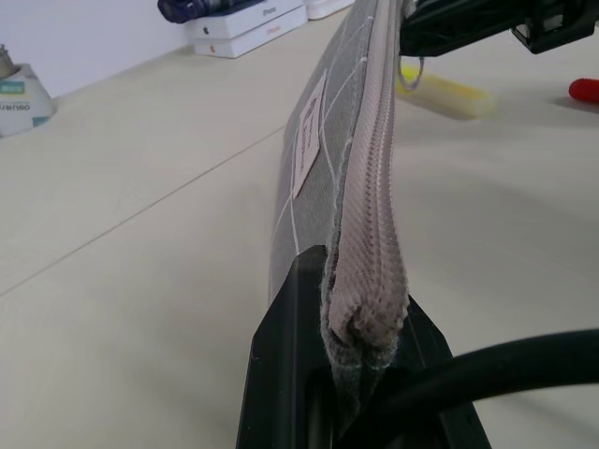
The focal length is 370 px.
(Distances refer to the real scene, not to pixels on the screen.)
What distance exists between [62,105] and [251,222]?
0.422 metres

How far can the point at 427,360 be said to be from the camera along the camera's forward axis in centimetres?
6.1

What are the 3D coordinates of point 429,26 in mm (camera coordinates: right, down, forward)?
(63, -97, 177)

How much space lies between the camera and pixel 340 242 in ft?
0.218

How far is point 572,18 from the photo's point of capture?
0.166 metres

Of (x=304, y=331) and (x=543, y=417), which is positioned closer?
(x=304, y=331)

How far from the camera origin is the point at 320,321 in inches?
2.48

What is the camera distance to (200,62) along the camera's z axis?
544 mm

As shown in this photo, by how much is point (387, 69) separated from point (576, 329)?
13.3cm

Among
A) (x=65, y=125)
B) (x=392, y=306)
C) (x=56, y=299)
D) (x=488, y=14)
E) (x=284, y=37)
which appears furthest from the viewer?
(x=284, y=37)

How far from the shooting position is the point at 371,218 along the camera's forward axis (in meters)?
0.066

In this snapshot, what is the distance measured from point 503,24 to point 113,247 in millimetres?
261

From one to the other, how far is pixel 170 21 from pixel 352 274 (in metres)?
0.562

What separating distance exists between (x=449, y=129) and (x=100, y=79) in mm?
525

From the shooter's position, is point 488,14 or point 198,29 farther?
point 198,29

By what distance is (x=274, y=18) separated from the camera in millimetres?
560

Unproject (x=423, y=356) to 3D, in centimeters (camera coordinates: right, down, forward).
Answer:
(2.1, 2.2, 6.1)

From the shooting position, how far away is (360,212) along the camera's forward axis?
0.067 meters

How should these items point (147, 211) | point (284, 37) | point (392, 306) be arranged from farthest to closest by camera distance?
point (284, 37) → point (147, 211) → point (392, 306)

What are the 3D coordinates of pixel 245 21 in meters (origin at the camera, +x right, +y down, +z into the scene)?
(-0.076, -0.290, 0.521)

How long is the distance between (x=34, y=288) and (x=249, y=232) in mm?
142

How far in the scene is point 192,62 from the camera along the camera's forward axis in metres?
0.551

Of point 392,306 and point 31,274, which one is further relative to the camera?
point 31,274
